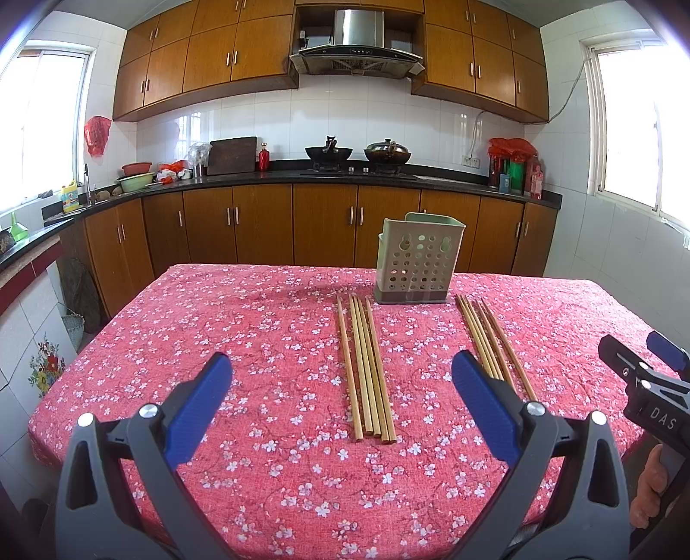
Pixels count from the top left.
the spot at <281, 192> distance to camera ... 1.48 meters
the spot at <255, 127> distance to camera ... 1.79 meters
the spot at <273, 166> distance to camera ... 1.91 meters
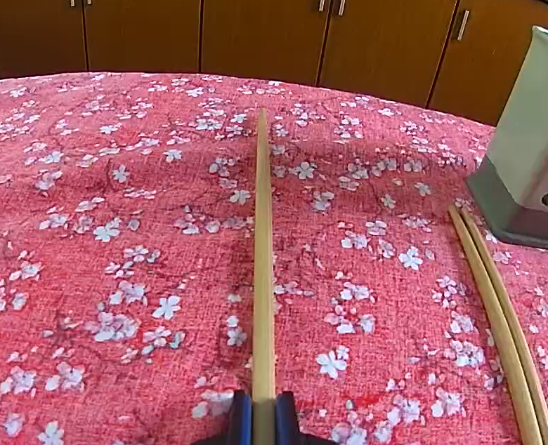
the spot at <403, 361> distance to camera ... 0.14 meters
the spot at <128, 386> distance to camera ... 0.12 meters
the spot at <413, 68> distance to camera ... 1.30 meters
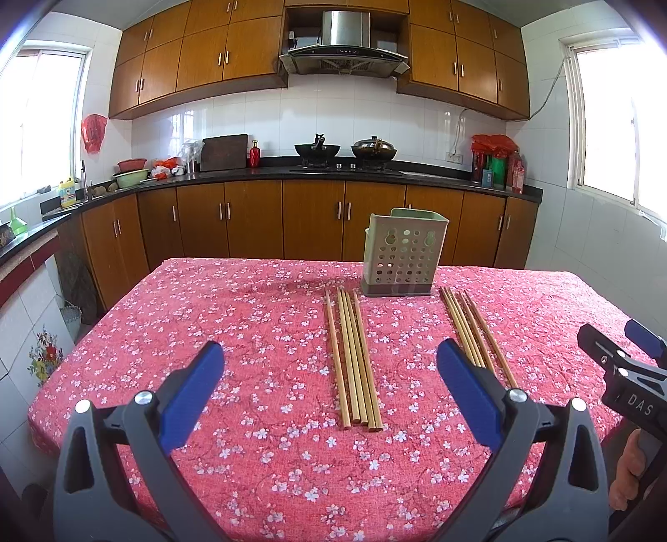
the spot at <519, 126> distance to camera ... 1.56 meters
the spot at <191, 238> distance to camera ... 1.60 meters
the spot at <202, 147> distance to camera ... 1.78 meters
